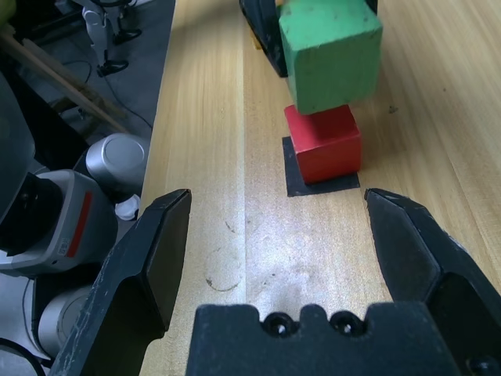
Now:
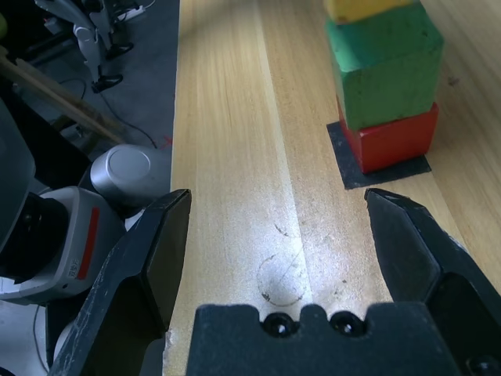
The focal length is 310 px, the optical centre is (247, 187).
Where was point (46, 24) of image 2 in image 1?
[57, 3]
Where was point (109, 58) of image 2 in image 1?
[117, 43]
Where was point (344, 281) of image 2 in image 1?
[273, 274]
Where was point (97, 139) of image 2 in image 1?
[97, 124]
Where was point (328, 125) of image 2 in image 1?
[283, 138]
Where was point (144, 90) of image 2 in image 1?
[148, 78]
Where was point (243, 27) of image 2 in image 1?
[226, 39]
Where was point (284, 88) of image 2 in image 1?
[252, 101]
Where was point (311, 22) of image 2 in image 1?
hidden
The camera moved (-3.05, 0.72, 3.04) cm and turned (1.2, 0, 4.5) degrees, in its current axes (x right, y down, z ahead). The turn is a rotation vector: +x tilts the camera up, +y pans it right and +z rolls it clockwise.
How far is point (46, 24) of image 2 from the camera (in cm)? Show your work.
Match in image 1: (57, 3)
Lens distortion: small
With the camera's turn undone = (57, 3) rotated by (-1.2, 0, -4.5) degrees = (46, 27)
Parallax in y = 27 - 24 = 3 px, too small to triangulate
Estimated depth ≈ 244.2 cm
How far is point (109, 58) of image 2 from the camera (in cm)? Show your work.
Match in image 1: (117, 43)
Lens distortion: small
With the camera's turn undone = (117, 43) rotated by (-1.2, 0, -4.5) degrees = (108, 61)
Parallax in y = 61 - 58 = 3 px, too small to triangulate
Estimated depth ≈ 209.0 cm
